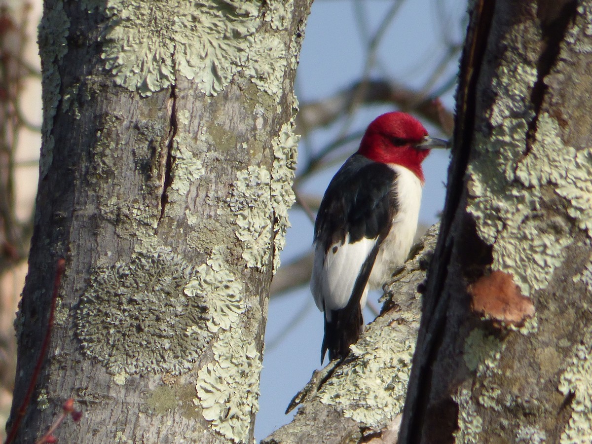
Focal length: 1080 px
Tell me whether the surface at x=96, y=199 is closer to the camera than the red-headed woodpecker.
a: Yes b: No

a

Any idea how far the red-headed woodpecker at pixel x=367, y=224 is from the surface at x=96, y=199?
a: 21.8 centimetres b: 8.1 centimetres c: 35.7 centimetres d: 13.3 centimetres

c

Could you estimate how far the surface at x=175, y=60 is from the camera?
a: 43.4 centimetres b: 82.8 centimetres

a

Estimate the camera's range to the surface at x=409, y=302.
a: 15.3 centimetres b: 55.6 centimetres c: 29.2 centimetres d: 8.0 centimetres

b

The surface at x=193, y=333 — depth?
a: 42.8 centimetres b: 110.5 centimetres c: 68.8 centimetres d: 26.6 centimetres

a

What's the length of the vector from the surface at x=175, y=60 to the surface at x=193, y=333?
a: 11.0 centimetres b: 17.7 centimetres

a

